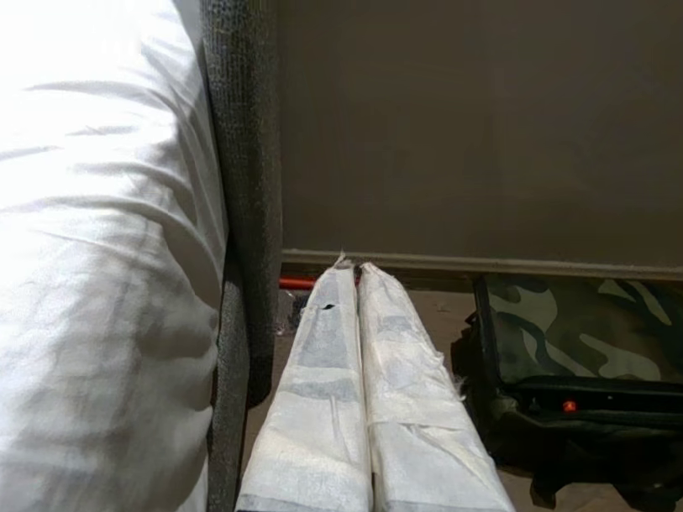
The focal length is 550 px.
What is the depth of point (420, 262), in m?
0.978
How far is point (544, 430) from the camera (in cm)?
70.4
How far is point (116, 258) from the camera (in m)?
0.291
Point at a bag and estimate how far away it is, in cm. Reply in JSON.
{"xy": [599, 374], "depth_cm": 70.3}
